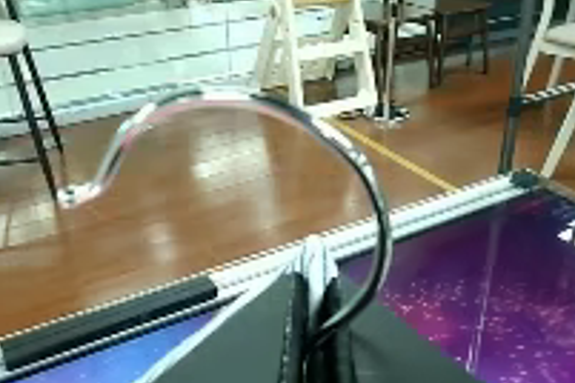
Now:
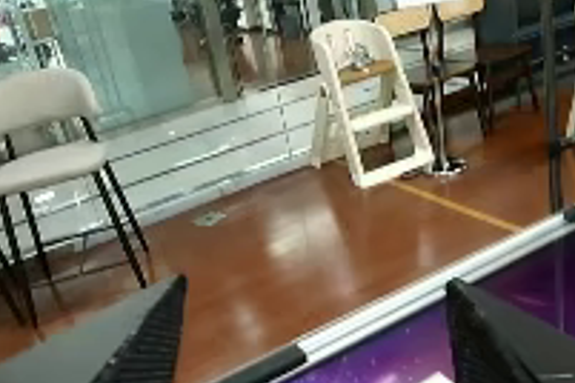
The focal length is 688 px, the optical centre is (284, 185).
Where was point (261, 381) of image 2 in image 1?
[161, 312]
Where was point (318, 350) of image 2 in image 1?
[230, 286]
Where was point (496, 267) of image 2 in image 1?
[433, 222]
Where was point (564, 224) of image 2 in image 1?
[510, 187]
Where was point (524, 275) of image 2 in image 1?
[462, 236]
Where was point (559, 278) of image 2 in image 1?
[497, 244]
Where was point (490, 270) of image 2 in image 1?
[426, 224]
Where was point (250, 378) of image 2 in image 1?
[148, 308]
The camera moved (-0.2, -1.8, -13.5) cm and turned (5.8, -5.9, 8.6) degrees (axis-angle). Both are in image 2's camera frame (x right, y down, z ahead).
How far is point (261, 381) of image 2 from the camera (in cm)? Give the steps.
Same point in image 1: (161, 312)
Lens distortion: small
Corrected for the turn = (161, 312) rotated by (-5.8, 5.9, -8.6) degrees = (256, 396)
Shift in y = 396 - 381 = 15 px
Pixels from centre = 396 - 185 = 211 px
Depth = (focal length * move down - pixels from centre * move ahead) / shift = (688 * (-1.8) - 211 * (-13.5)) / 15 = (-1238.4 - (-2848.5)) / 15 = 1610.1 / 15 = 107.3 cm
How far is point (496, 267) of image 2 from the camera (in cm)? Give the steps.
Same point in image 1: (433, 222)
Lens distortion: small
Corrected for the turn = (433, 222) rotated by (-5.8, 5.9, -8.6) degrees = (520, 265)
Shift in x = 520 - 496 = 24 px
Pixels from centre = 520 - 284 = 236 px
Depth = (focal length * move right - pixels from centre * move ahead) / shift = (688 * (-0.2) - 236 * (-13.5)) / 24 = (-137.6 - (-3186)) / 24 = 3048.4 / 24 = 127.0 cm
